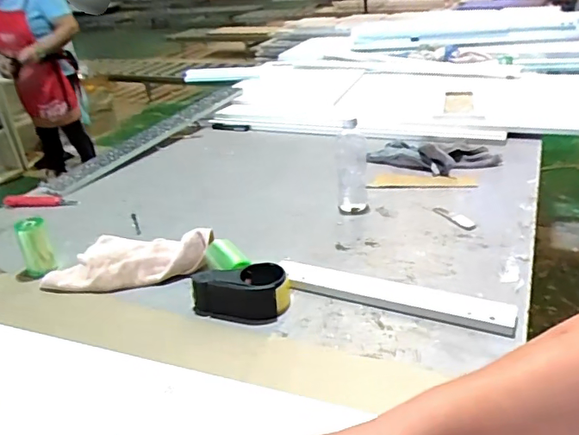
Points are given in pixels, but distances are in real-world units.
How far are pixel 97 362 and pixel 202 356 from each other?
0.161m

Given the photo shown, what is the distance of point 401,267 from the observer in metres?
0.868

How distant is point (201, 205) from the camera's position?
1.075 meters

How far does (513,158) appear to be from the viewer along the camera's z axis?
119.2 centimetres

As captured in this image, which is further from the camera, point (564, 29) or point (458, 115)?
point (564, 29)

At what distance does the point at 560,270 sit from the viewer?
6.236 feet

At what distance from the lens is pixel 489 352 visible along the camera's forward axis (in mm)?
688

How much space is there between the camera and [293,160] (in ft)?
4.174

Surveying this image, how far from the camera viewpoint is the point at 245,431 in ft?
1.612

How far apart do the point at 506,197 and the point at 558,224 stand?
1.272 m

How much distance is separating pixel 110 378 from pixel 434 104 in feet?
4.928

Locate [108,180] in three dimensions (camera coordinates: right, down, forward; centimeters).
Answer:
(-42.8, -8.7, 118.6)

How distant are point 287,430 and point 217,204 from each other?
655 millimetres

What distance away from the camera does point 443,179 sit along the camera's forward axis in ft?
3.697

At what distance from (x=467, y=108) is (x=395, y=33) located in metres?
0.681

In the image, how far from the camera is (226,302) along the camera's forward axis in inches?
30.60

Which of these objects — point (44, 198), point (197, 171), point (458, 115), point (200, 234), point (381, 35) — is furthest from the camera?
point (381, 35)

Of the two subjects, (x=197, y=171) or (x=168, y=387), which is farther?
(x=197, y=171)

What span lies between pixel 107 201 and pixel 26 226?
25.7cm

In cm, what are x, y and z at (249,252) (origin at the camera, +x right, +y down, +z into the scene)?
(-7.4, 6.4, 92.2)

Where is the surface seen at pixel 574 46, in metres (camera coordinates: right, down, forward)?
(1.047, -0.629, 1.840)

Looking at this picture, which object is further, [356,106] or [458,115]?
[356,106]

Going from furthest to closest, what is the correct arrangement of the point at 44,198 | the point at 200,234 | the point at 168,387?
the point at 44,198, the point at 200,234, the point at 168,387
